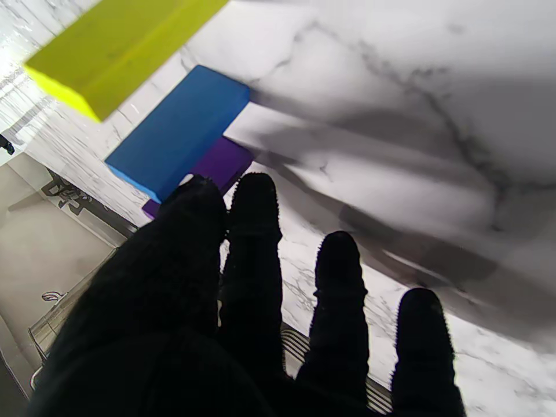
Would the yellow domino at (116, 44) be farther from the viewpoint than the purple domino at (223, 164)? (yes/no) No.
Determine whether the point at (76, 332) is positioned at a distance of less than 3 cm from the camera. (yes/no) No.
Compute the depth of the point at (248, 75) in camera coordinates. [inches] 3.7 in.
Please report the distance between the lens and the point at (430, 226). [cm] 10.2 cm.
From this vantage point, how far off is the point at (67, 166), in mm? 495 mm.
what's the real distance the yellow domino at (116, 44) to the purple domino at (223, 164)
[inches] 2.6 in.
